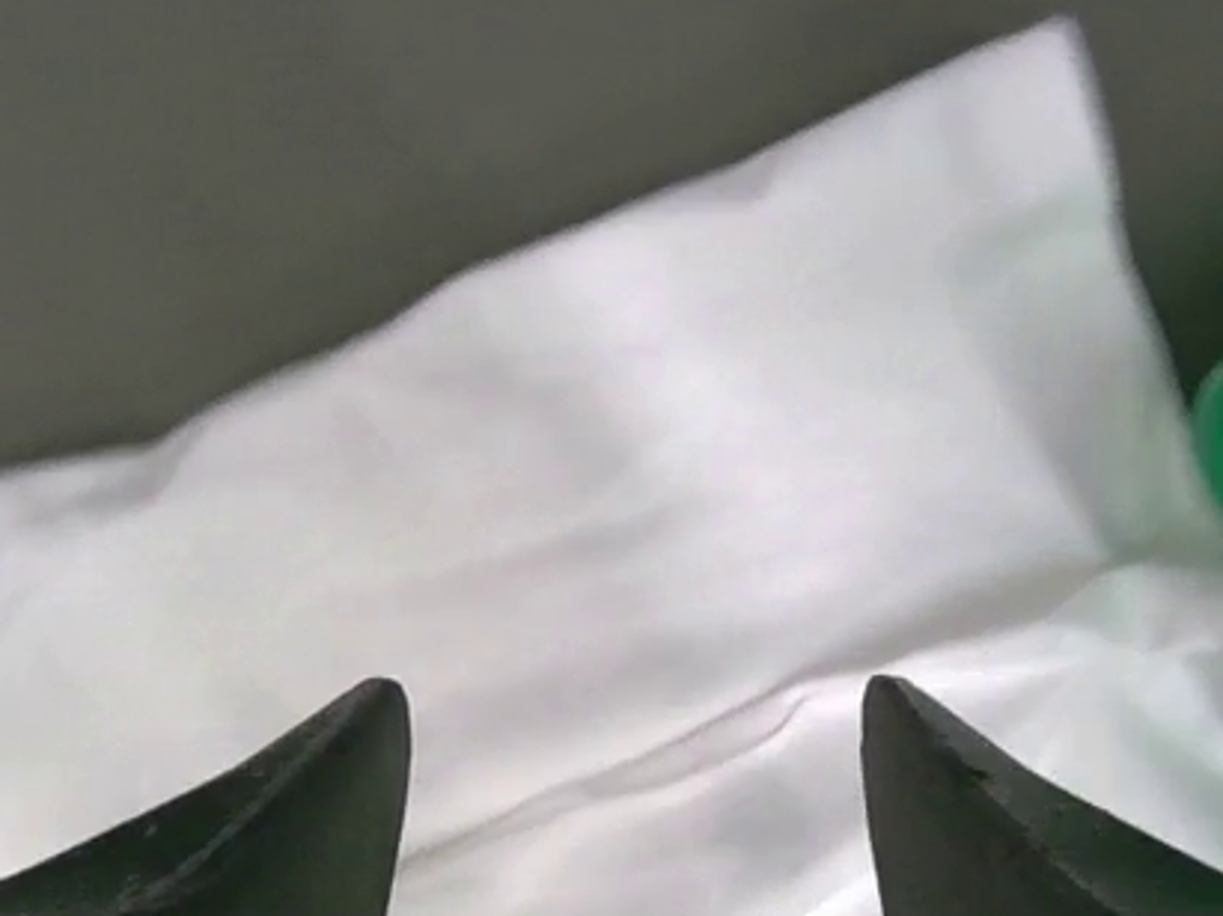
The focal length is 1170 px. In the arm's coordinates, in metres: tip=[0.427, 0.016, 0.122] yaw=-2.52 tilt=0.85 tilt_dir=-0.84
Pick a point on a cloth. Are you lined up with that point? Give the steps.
Cloth: pixel (819, 420)
Where the gripper would land if lowered straight down: (695, 623)
Error right in the image ≈ 0.025 m
Error up in the image ≈ 0.042 m
Image right, in the arm's axes = (cos(yaw), sin(yaw)) = (cos(-2.52), sin(-2.52)) = (-0.813, -0.582)
Image up, in the arm's axes = (-sin(yaw), cos(yaw)) = (0.582, -0.813)
Move = error right × image right + error up × image up = 0.025 × (-0.813, -0.582) + 0.042 × (0.582, -0.813) = (0.004, -0.049) m
Goal = tip + move = (0.427, 0.016) + (0.004, -0.049) = (0.431, -0.033) m
Length of the move = √(0.004² + (-0.049)²) = 0.049 m
Lined up (within 0.02 m)? 0.049 ≥ 0.02, so no
